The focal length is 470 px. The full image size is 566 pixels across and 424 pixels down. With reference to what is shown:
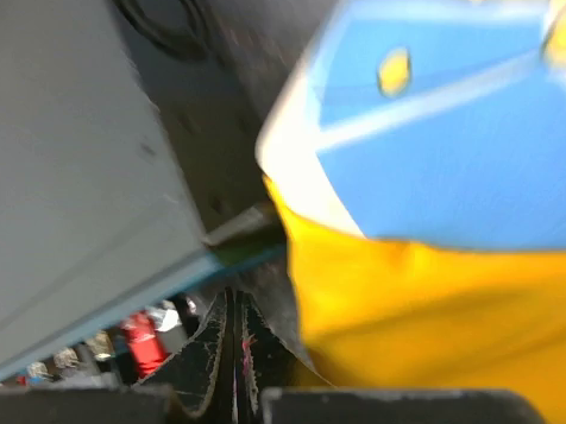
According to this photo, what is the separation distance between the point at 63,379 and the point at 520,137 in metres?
0.189

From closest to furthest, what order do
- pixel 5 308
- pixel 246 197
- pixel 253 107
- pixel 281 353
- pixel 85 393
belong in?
pixel 85 393, pixel 281 353, pixel 246 197, pixel 253 107, pixel 5 308

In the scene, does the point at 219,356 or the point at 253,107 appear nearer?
the point at 219,356

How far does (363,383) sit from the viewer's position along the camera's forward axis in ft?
0.284

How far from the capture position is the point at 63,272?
5.96 inches

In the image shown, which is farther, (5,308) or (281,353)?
(5,308)

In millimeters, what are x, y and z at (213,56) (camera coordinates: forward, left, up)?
(149, 22, 49)

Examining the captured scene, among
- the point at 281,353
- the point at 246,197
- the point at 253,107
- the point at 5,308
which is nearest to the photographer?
the point at 281,353

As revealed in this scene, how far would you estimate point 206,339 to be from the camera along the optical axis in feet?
0.331

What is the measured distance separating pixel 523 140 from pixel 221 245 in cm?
6.9

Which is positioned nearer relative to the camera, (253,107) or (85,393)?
(85,393)

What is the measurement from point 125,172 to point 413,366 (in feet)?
0.287

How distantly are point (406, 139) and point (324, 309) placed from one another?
0.033 meters

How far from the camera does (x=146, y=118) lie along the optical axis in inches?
4.61

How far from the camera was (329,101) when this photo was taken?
8.2cm

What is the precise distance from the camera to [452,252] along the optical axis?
0.068m

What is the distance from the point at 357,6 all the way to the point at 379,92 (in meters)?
0.017

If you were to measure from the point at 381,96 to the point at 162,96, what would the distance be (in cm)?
6.5

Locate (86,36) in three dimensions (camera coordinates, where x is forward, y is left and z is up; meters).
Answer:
(0.128, 0.055, 0.049)

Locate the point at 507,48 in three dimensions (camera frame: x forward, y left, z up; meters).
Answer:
(0.068, -0.031, 0.023)

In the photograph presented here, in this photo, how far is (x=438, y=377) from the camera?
0.078 meters

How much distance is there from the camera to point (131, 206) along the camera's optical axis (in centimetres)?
12.5

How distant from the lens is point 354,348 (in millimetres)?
85
